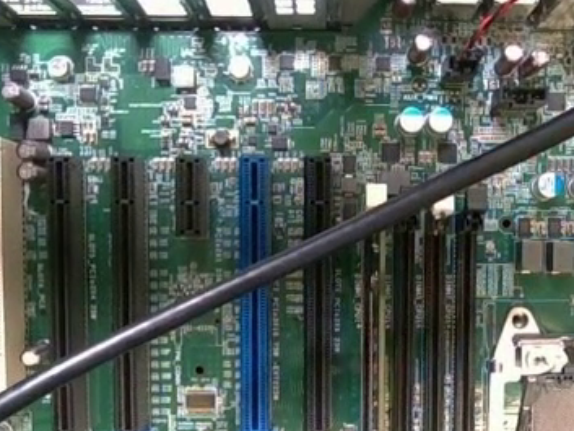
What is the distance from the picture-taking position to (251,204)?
20.9cm

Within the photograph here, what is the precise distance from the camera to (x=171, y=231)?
0.713ft

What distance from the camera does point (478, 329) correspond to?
0.685 ft

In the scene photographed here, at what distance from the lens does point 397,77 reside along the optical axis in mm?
216

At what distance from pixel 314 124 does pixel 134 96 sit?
0.197 ft

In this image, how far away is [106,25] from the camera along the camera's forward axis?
223 mm

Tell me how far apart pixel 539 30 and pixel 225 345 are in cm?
14.8

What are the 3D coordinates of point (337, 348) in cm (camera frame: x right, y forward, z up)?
(1.7, 21.1, -4.5)

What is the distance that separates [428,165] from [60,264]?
0.406 ft

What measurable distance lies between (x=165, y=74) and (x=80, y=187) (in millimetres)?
46

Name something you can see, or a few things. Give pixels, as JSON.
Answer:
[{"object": "black cable", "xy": [306, 254]}]

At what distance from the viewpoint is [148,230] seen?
0.713ft

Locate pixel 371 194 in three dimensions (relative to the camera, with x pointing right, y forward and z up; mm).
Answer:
(26, 197, 6)

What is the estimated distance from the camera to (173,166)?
0.717 ft

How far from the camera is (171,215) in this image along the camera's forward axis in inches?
8.57
